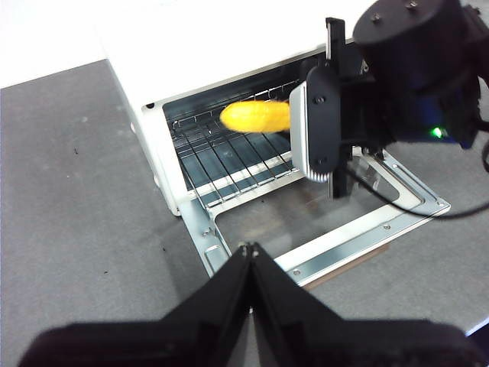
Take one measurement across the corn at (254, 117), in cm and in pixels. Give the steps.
Physical span ≈ 3.1 cm
Endpoints: (254, 100), (254, 132)
Apparent span = 132 - 100 = 32 px
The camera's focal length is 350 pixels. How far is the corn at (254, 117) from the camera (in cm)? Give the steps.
Depth = focal length · physical span / apparent span = 350 · 3.1 / 32 = 33.9 cm
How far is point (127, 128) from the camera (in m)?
0.597
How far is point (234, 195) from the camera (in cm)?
44.6
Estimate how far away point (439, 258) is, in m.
0.409
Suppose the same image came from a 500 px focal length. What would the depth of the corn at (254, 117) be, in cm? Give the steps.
Depth = focal length · physical span / apparent span = 500 · 3.1 / 32 = 48.4 cm
